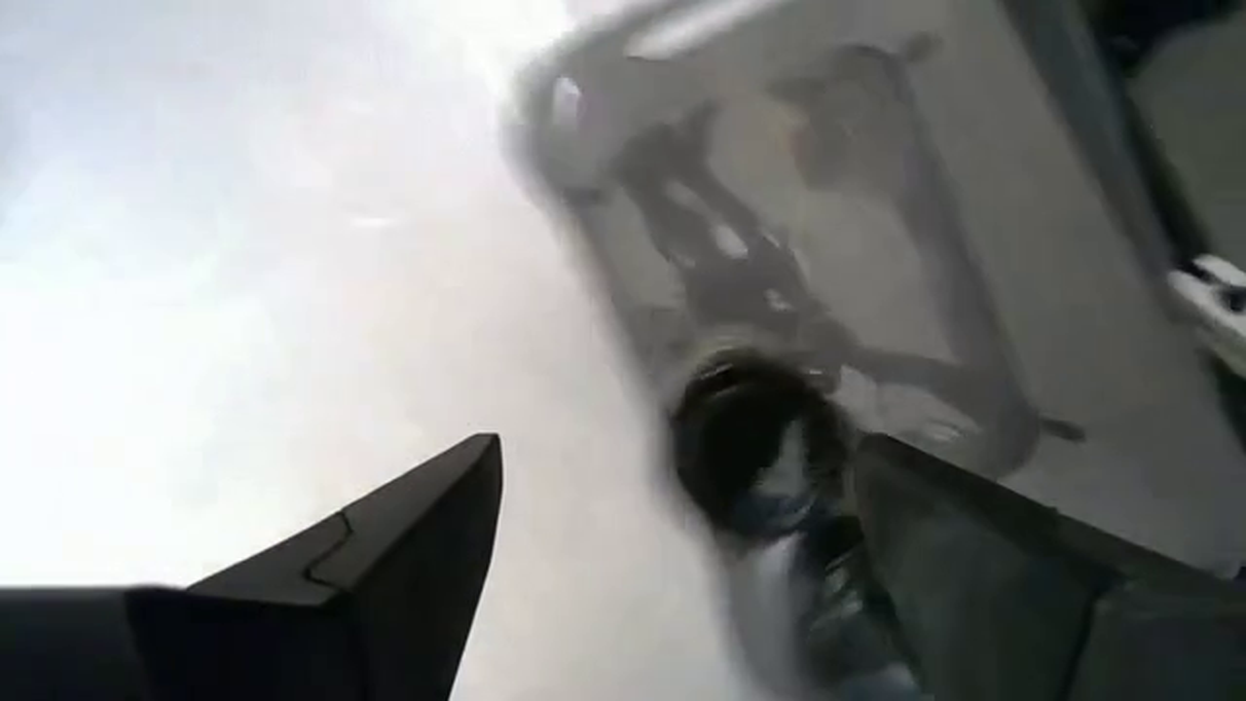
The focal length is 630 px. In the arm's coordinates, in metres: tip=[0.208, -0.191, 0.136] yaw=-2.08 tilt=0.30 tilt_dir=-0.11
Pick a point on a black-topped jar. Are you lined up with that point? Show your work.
Black-topped jar: at (758, 446)
Going straight down, the gripper lands at: (697, 379)
Offset right in the picture ≈ 0.024 m
Offset up in the picture ≈ -0.027 m
Picture right, in the arm's axes = (cos(yaw), sin(yaw)) = (cos(-2.08), sin(-2.08)) = (-0.487, -0.873)
Picture up, in the arm's axes = (-sin(yaw), cos(yaw)) = (0.873, -0.487)
Move = offset right × picture right + offset up × picture up = 0.024 × (-0.487, -0.873) + (-0.027) × (0.873, -0.487) = (-0.035, -0.008) m
New position = tip + move = (0.208, -0.191) + (-0.035, -0.008) = (0.173, -0.199) m
Distance to move = √((-0.035)² + (-0.008)²) = 0.036 m
Lined up (within 0.02 m)? 0.036 ≥ 0.02, so no
